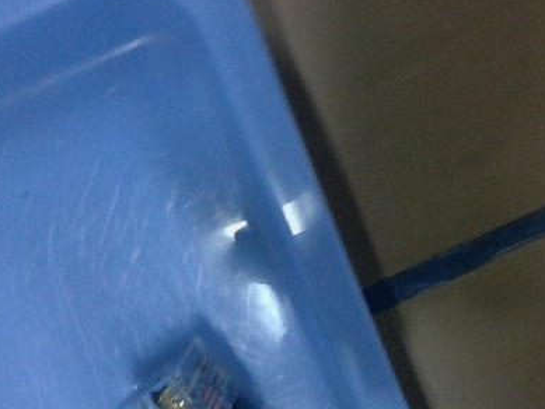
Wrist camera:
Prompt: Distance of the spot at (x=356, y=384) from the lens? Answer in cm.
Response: 20.2cm

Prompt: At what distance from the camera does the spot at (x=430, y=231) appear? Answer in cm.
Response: 20.4cm

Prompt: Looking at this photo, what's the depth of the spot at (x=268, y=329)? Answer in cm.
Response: 21.1cm

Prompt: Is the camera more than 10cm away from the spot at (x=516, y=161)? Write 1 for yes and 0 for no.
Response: 1

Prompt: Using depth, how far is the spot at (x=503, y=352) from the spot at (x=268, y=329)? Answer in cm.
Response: 7.9cm

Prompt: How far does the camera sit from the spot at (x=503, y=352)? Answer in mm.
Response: 210mm

